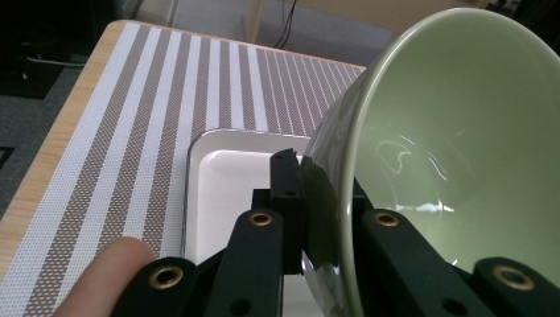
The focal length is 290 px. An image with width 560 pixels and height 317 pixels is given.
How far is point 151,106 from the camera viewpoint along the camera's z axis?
0.808ft

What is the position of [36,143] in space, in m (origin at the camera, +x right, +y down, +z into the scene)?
(-0.770, -0.049, 0.897)

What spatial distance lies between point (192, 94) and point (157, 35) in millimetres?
106

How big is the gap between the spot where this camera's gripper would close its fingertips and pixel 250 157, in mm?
127

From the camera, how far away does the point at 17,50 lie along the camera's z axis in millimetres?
1082

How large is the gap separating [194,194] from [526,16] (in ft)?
5.438

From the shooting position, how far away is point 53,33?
44.22 inches

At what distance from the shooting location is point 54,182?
18.0 cm

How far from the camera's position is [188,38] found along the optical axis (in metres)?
0.333

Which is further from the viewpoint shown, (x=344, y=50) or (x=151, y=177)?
(x=344, y=50)

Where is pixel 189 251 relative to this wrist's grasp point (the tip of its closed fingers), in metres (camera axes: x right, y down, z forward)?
(-0.062, 0.047, 0.053)

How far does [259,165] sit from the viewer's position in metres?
0.234

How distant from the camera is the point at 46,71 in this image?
1.080 meters

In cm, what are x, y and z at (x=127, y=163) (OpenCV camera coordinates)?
(-10.9, 0.3, 20.3)

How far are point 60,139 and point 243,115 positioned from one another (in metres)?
0.143

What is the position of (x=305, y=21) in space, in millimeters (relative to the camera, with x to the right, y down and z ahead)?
(194, -1038, 2166)

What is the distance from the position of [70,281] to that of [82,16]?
4.039 ft

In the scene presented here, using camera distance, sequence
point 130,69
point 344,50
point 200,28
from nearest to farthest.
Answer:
point 130,69 < point 200,28 < point 344,50

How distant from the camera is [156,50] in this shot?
301 millimetres

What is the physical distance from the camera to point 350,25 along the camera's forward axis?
238.6cm

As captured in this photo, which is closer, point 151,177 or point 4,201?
point 151,177

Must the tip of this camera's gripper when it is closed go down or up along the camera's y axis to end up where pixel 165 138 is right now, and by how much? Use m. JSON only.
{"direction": "up", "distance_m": 0.024}

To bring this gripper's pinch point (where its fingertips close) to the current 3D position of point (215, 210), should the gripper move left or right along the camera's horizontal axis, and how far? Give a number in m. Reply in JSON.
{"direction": "left", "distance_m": 0.054}

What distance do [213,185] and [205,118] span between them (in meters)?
0.074

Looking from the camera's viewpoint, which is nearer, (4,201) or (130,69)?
(130,69)

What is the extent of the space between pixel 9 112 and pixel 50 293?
1.137 meters

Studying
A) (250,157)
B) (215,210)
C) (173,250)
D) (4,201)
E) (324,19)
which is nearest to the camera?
(173,250)
